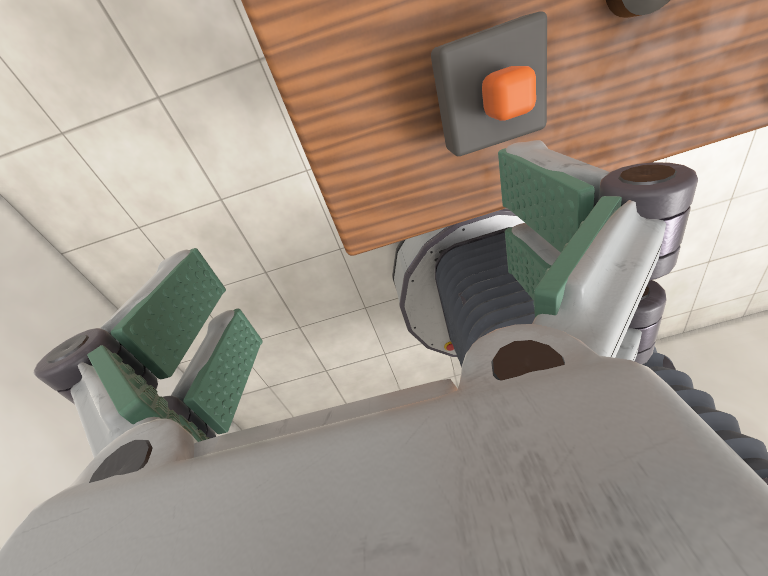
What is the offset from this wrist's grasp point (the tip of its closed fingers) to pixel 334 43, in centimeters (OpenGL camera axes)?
(-3.2, 18.9, -13.7)

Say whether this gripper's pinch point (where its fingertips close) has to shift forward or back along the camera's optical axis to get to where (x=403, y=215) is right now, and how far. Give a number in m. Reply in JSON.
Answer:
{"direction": "forward", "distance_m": 0.228}

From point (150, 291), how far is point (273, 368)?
1546 millimetres

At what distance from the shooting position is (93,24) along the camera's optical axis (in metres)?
0.79

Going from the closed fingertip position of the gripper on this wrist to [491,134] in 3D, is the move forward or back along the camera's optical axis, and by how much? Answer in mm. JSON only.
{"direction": "forward", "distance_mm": 140}

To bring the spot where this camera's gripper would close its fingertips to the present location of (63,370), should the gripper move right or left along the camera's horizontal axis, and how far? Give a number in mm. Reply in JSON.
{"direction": "left", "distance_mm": 66}

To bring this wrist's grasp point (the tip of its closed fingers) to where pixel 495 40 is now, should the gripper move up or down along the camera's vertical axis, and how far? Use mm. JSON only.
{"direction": "up", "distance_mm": 166}

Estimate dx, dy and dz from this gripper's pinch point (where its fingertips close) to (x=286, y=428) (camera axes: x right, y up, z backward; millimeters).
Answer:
(-5, -31, 82)

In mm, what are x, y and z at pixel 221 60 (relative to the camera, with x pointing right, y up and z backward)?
(-430, 602, -855)

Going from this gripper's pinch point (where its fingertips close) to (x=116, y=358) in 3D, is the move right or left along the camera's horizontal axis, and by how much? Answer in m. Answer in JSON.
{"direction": "left", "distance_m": 0.055}

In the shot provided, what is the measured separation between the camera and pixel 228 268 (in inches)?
47.41

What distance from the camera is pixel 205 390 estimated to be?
0.346 feet

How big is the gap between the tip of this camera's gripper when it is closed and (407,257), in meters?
0.92

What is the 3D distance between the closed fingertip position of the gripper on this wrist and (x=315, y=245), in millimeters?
1096

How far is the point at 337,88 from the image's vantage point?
283mm

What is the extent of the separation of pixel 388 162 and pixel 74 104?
107.5 centimetres

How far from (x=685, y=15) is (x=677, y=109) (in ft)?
0.26

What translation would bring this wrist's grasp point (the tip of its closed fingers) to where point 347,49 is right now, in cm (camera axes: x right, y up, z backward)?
(-2.2, 18.7, -14.0)

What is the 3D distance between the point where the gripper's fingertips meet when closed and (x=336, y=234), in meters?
1.07

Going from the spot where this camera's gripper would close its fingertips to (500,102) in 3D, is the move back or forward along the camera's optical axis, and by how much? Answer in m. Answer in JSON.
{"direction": "forward", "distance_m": 0.096}
